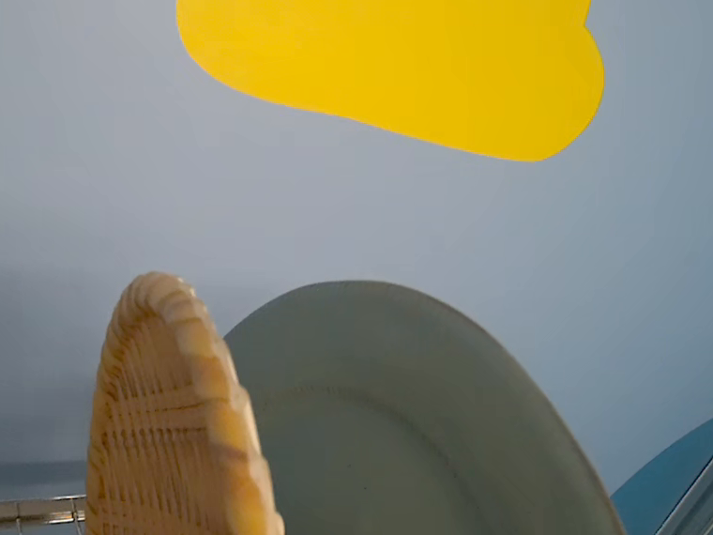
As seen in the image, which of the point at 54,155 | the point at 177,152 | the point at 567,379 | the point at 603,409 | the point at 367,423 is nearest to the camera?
the point at 367,423

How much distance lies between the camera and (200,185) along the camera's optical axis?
1.009 feet

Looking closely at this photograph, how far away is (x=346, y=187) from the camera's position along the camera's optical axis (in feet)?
1.150

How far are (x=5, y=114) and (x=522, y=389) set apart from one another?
227 millimetres

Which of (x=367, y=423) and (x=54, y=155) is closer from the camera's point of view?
(x=367, y=423)

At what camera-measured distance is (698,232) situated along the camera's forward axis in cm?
53.3

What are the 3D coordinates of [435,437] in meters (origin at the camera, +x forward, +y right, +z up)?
(0.151, 0.019, -0.039)

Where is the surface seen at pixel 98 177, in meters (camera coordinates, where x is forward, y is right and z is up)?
(0.281, -0.116, 0.035)

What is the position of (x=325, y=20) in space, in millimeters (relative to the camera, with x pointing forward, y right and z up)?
(308, -17, 98)

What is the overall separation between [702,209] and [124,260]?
1.404ft

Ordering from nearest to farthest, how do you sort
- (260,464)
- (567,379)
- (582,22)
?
(260,464) < (582,22) < (567,379)

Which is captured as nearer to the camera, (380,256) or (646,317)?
(380,256)

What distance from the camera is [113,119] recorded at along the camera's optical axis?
275mm

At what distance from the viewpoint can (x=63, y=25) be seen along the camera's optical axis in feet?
0.831

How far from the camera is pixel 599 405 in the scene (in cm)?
58.5

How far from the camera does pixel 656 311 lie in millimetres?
556

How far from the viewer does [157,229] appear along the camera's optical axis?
0.305m

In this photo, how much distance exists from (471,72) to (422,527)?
260 millimetres

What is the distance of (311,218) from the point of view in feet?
1.140

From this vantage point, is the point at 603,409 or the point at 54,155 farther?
the point at 603,409

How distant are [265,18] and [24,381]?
0.648 ft

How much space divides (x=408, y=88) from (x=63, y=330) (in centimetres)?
20.7

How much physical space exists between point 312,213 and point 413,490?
0.210 meters
